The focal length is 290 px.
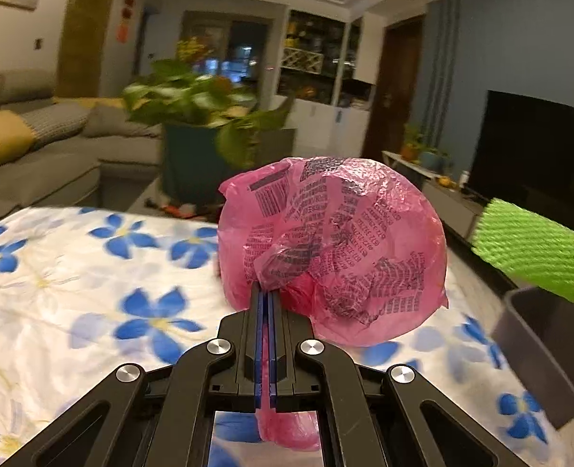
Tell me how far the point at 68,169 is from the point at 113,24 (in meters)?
2.816

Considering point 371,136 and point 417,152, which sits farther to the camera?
point 371,136

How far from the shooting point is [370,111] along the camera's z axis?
4136 millimetres

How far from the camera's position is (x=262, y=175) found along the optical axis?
11.3 cm

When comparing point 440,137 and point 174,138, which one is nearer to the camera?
point 174,138

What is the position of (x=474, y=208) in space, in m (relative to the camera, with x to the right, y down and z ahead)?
(1.326, -0.158, 1.730)

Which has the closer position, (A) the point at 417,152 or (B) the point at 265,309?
(B) the point at 265,309

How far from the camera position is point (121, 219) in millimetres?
391

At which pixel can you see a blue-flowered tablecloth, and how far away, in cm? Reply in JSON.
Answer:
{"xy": [46, 277], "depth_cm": 23.3}

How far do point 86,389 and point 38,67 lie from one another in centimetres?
260.0

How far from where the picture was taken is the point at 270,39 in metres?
4.077

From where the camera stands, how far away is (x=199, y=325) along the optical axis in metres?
0.268

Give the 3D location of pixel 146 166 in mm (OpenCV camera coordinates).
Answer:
(-701, -335, 1306)

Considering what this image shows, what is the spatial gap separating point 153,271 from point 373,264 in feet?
0.956

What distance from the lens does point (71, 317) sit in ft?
0.688

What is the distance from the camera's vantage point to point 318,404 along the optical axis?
0.069 metres

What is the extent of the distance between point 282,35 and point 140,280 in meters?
5.013

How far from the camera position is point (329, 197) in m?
0.104
